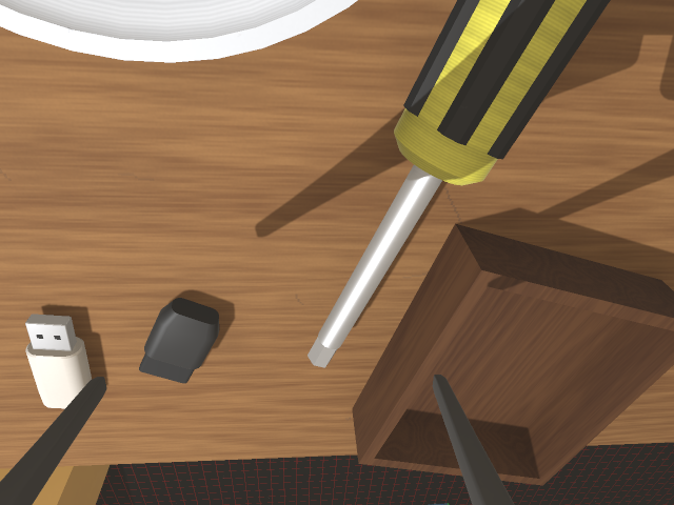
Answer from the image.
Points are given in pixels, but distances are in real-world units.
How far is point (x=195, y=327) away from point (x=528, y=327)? 12 centimetres
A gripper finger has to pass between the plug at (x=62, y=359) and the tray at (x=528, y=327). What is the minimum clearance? 10 centimetres
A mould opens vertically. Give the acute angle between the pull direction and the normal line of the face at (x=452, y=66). 57 deg
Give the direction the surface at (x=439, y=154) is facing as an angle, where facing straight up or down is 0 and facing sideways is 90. 24 deg
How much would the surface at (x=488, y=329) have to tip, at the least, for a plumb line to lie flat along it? 90 deg
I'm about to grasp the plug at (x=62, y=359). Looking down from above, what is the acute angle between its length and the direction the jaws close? 82 deg
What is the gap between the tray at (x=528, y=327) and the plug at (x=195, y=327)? 6 centimetres
